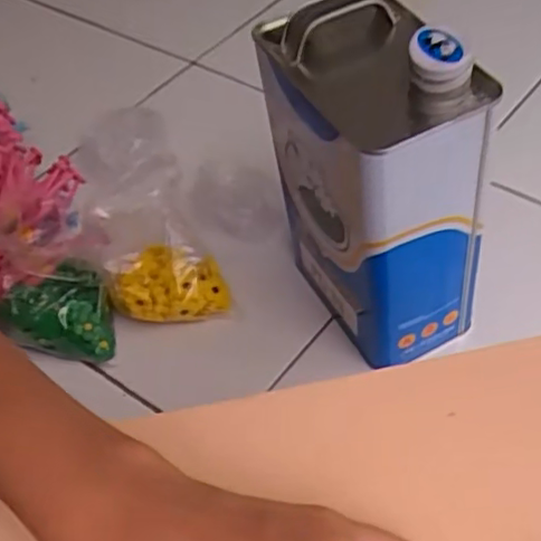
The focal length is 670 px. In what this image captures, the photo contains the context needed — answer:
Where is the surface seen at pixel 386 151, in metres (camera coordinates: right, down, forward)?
(0.069, -0.068, 0.393)

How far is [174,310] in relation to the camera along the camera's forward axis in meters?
0.604

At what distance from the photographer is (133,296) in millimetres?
598

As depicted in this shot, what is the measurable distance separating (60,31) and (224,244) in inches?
19.75

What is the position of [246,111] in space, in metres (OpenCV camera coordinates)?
(-0.025, -0.193, 0.861)

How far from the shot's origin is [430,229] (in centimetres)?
45.5

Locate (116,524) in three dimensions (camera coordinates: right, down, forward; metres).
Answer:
(-0.047, 0.079, 0.206)

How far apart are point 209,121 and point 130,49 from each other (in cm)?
14.9

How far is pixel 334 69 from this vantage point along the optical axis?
49.0 centimetres

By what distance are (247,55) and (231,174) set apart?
7.04 inches

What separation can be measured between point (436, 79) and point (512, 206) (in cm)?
29.0

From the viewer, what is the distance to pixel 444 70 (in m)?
0.390

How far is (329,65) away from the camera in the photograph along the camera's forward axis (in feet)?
1.599

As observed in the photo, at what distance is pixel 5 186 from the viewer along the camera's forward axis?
2.107ft

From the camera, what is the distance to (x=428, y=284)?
0.516 metres

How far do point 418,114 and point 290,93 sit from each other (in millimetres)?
94

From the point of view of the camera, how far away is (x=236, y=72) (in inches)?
33.24
